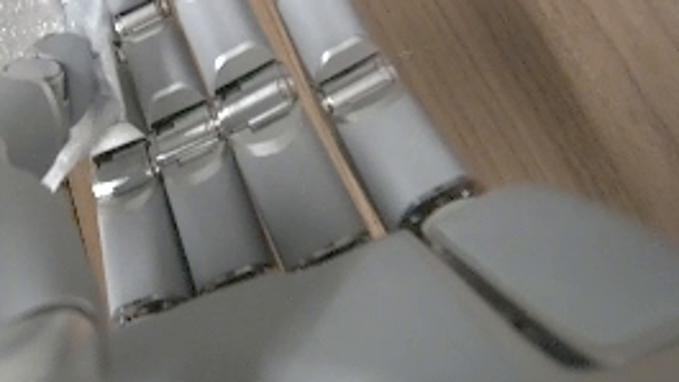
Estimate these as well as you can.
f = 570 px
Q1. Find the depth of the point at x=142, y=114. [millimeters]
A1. ~107 mm

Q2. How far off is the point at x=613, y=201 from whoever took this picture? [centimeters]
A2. ~26.9 cm

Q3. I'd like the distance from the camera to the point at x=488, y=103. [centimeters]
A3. ~29.2 cm

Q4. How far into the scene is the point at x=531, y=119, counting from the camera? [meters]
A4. ~0.282 m

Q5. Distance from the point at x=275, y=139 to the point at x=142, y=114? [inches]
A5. ~1.1 in

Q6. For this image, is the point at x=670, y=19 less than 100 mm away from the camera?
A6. No

